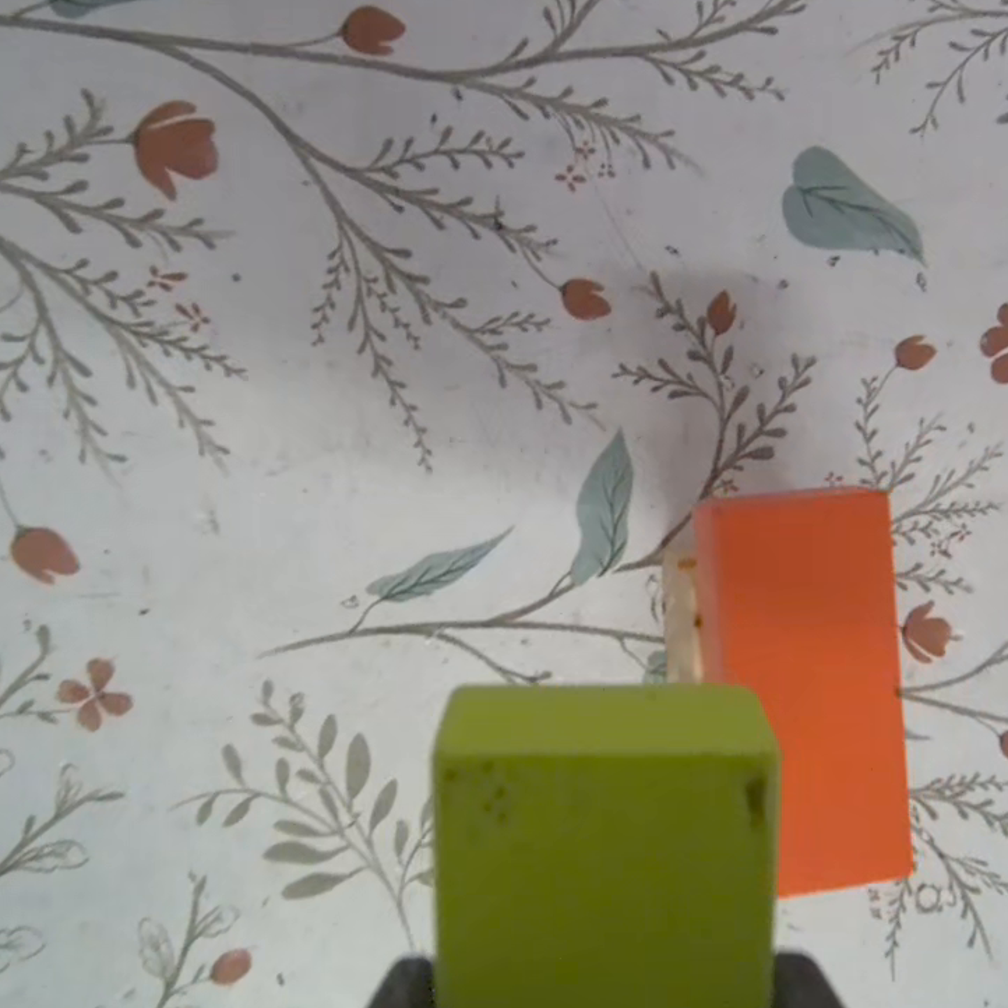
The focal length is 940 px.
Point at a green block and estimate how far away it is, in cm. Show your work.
Pixel: (601, 786)
Edge pixels: (437, 1002), (769, 1002)
Size in pixels = 769 - 437 = 332 px
Physical size ≈ 2.9 cm
Distance from the camera = focal length * physical size / size in pixels = 940 * 2.9 / 332 = 8.2 cm
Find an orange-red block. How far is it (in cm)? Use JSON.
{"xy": [796, 554], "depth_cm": 15.0}
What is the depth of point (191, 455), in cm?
17.9
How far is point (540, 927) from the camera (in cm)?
8.1
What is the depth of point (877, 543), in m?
0.151
